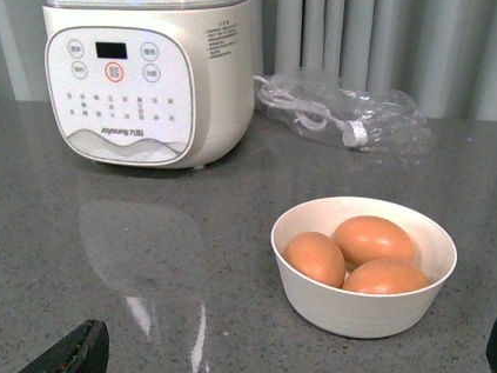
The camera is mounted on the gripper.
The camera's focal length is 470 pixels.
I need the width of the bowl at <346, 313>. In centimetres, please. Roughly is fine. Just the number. 11
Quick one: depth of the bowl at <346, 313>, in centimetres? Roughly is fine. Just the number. 27
